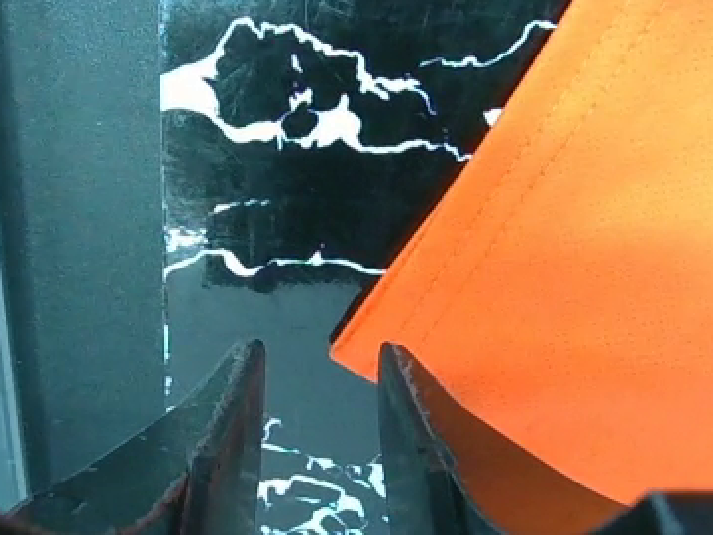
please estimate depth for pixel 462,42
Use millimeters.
146 mm
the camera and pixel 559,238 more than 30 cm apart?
nope
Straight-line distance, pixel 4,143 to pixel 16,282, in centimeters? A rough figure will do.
3 cm
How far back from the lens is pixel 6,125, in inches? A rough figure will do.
6 in
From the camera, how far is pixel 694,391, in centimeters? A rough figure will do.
18 cm
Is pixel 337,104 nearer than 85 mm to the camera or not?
nope
